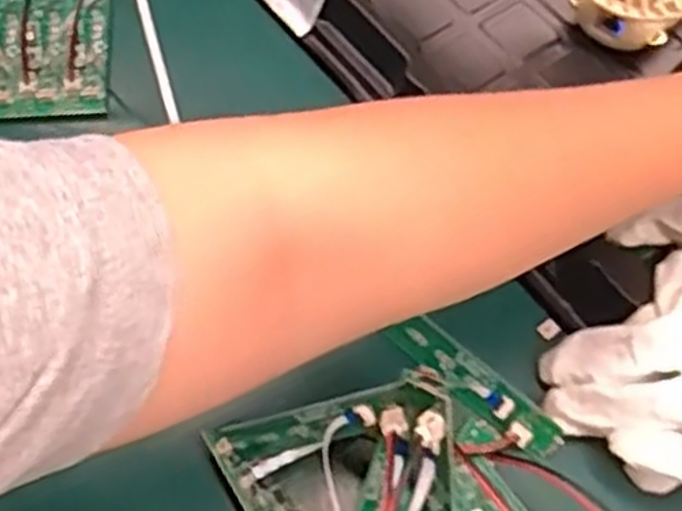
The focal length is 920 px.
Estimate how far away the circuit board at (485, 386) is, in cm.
37.7
